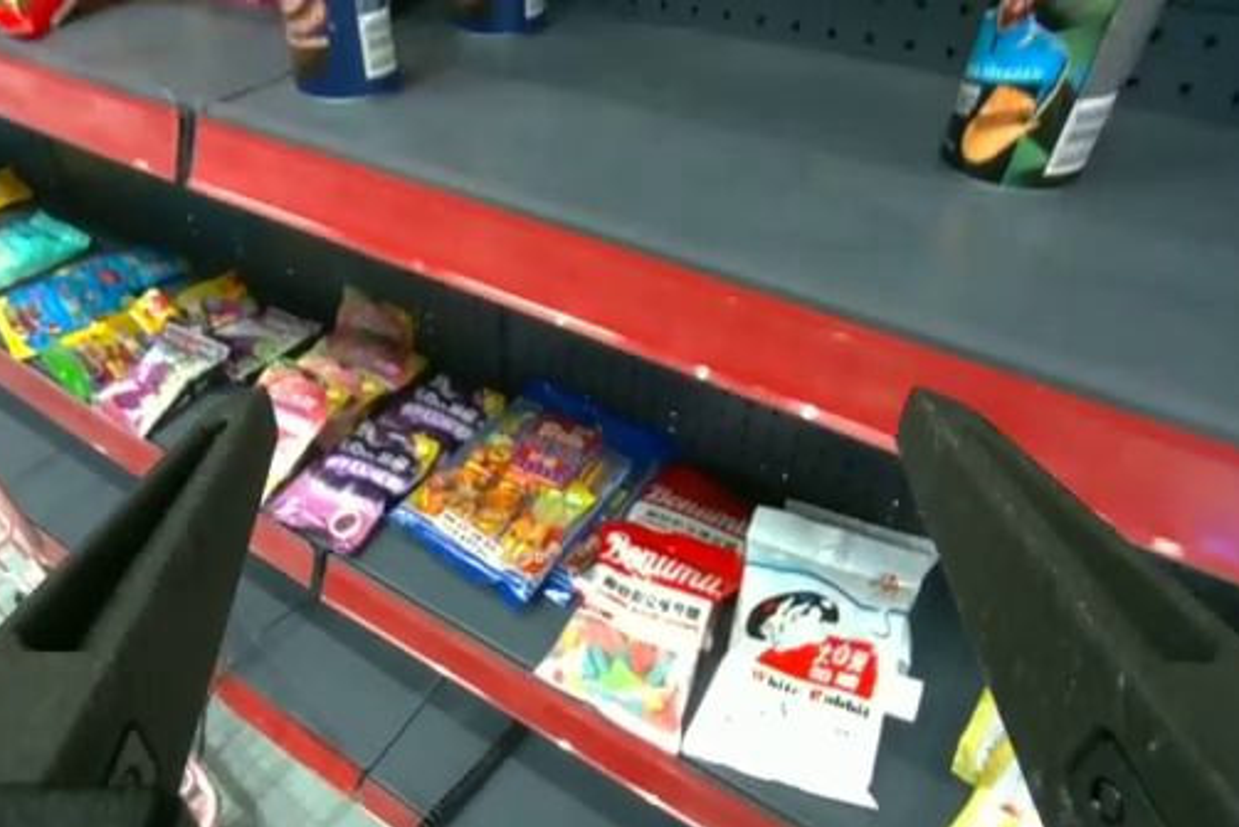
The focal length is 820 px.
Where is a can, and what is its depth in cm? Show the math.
Position in the image: (1057, 48)
Opposite edges: (973, 46), (1112, 109)
Apparent size = sqrt((1112 - 973)**2 + (109 - 46)**2) = 153 px
Real size ~ 6.5 cm
Distance from the camera = focal length * real size / apparent size = 820 * 6.5 / 153 = 34.8 cm
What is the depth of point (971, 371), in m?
0.29
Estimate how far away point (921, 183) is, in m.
0.39
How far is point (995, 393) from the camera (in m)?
0.28
